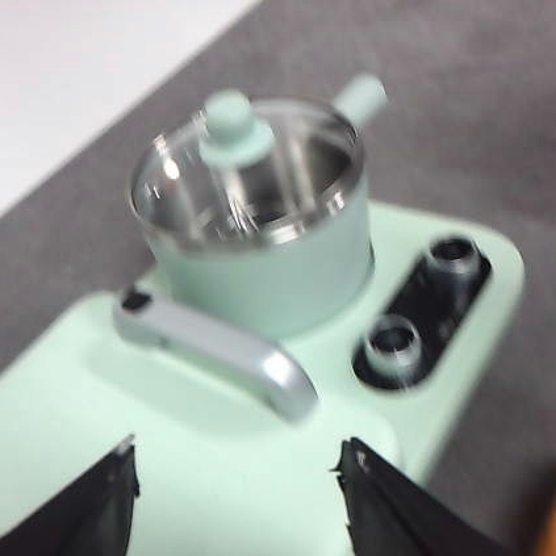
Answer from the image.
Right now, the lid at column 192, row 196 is 334 mm from the gripper tips.
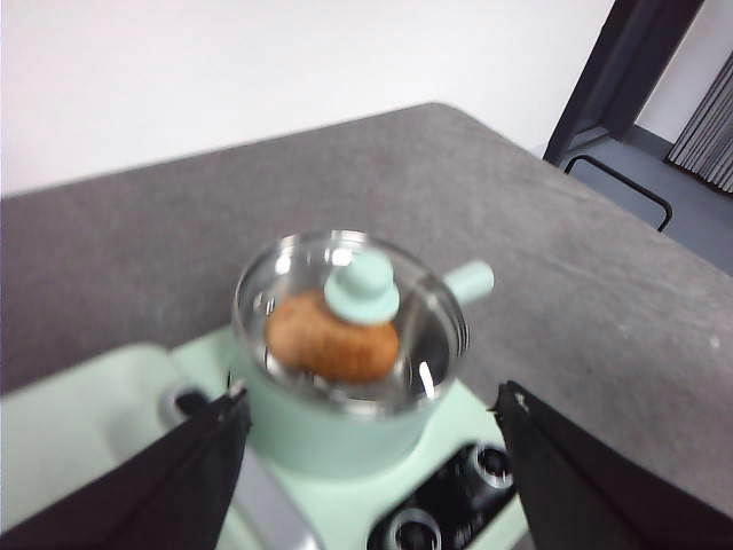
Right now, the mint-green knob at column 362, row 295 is 198 mm from the gripper tips.
